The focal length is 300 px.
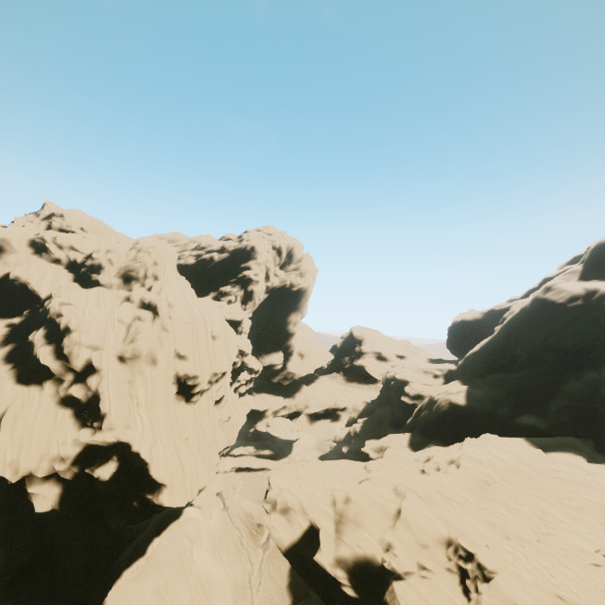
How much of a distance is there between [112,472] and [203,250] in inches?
1624

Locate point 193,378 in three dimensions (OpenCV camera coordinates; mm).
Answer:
(-13603, 9481, 37688)

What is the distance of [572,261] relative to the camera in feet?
209

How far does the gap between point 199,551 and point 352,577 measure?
31508 millimetres

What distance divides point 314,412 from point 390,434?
3125 cm

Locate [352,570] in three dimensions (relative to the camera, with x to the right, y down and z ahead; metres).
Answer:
(3.47, 18.73, 21.14)

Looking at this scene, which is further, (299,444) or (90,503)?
(299,444)

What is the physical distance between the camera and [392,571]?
1989 cm

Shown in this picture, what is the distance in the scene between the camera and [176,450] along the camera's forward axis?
3108 cm

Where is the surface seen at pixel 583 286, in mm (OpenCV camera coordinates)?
(38292, -2124, 41188)

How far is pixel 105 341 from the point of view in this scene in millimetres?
34594

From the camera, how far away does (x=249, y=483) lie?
54.6m

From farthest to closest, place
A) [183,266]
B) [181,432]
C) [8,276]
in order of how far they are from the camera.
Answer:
1. [183,266]
2. [8,276]
3. [181,432]

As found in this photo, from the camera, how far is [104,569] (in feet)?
93.3

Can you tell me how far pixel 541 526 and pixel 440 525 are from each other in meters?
7.30

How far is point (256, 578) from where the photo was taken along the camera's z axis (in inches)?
1560

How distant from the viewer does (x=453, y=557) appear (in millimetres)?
20359

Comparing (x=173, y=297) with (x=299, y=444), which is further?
(x=299, y=444)

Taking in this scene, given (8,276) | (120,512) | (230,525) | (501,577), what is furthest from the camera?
(230,525)

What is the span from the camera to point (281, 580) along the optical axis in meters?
39.1

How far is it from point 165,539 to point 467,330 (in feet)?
230

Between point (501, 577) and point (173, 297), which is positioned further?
point (173, 297)

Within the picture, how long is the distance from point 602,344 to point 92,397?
194 feet
